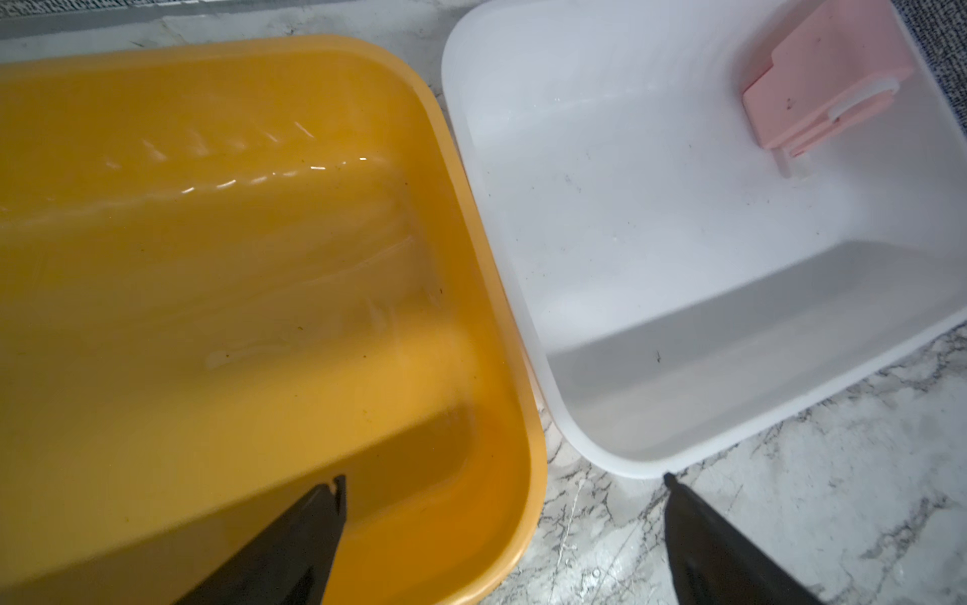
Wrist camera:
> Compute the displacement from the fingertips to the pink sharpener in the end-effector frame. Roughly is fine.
22 cm to the right; 11 cm up; 20 cm forward.
